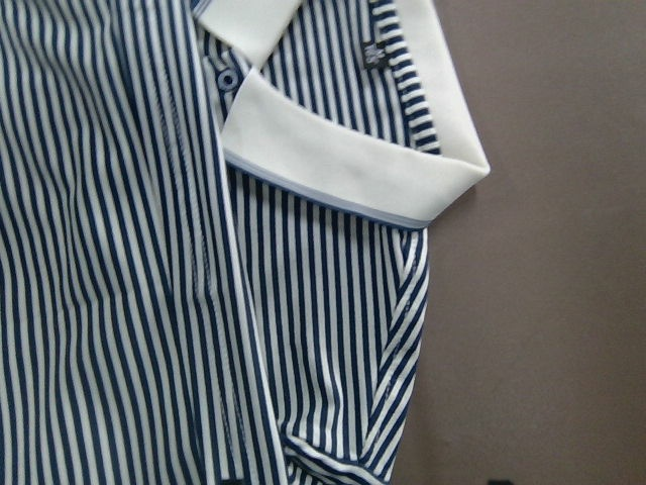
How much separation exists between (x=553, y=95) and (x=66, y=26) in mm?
249

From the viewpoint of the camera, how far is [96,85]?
227 mm

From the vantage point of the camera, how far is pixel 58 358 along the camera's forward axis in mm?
216

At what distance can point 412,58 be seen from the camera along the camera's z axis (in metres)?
0.232

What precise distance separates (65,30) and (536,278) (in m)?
0.264

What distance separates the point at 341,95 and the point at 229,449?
17.6cm

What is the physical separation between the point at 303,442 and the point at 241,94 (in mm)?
167

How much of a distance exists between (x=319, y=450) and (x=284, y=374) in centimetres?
3.7

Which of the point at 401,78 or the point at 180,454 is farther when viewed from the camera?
the point at 401,78

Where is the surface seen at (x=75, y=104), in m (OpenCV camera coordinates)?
(-0.123, -0.067, 0.229)

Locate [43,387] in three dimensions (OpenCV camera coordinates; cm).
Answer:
(-13.0, 6.8, 21.5)

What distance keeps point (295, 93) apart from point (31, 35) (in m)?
0.135

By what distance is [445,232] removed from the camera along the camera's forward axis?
9.07 inches

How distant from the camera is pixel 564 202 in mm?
233

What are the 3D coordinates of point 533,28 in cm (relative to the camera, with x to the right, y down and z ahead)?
(10.9, -11.0, 24.2)

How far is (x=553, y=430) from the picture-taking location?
22.2cm

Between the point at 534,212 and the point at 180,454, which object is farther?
the point at 534,212

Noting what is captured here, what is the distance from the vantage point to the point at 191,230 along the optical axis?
222mm

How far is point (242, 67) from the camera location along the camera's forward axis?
0.233 meters

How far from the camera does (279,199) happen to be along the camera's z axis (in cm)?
23.1
